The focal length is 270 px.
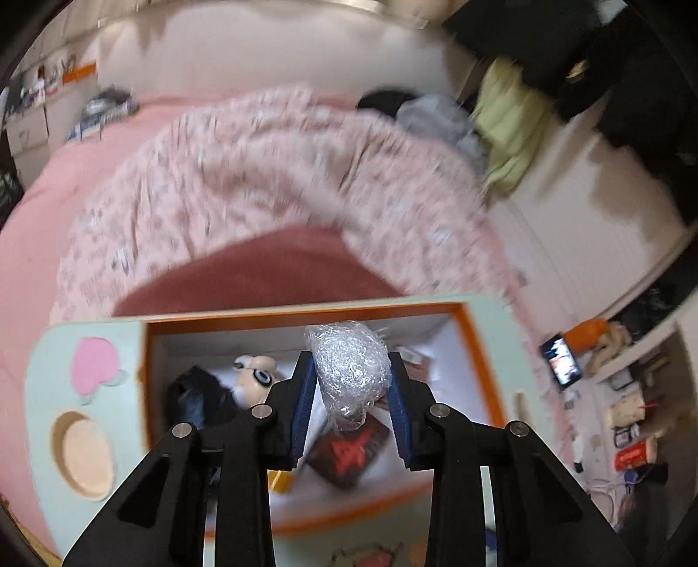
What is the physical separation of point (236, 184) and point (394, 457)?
20.50 inches

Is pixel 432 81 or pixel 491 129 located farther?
pixel 432 81

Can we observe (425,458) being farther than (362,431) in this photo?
No

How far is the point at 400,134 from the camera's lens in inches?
32.81

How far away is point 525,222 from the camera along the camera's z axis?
76.6 cm

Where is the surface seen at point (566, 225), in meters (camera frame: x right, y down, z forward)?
(0.672, -0.205, 0.606)

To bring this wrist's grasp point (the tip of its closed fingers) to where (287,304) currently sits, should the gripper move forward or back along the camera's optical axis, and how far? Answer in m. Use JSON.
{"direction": "forward", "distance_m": 0.116}

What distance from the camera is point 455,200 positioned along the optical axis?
2.279 feet

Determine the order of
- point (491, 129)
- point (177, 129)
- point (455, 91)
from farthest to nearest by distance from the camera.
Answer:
point (455, 91) > point (491, 129) > point (177, 129)

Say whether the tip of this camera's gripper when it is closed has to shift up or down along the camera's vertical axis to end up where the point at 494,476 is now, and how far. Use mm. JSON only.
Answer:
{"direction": "down", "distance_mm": 20}

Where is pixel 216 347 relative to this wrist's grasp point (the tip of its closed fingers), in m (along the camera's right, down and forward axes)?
(-0.093, 0.004, 0.041)

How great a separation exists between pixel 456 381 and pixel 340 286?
0.489 ft

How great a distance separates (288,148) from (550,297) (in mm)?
826

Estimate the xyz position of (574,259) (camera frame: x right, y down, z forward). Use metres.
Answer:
(0.673, -0.098, 0.583)

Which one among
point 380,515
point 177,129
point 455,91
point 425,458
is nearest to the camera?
point 425,458

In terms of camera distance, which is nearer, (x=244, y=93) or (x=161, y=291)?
(x=161, y=291)

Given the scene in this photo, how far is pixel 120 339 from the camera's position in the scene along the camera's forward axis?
0.166 meters

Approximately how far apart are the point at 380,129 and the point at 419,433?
95.1 cm

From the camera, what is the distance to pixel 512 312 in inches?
23.05

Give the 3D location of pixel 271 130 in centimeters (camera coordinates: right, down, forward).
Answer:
(-22.6, -47.9, 67.1)

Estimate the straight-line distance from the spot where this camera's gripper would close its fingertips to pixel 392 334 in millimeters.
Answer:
104

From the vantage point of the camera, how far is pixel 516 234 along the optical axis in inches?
31.78

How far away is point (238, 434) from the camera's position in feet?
0.209

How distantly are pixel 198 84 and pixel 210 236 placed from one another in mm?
1004

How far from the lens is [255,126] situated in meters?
0.655

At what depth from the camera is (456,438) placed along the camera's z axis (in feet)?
0.204

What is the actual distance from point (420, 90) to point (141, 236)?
4.234 feet
